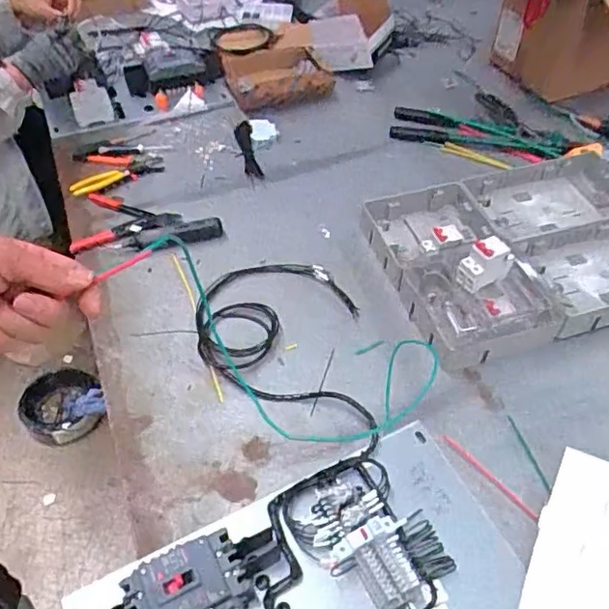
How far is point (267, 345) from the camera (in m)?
0.92
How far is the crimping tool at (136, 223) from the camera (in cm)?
107.8
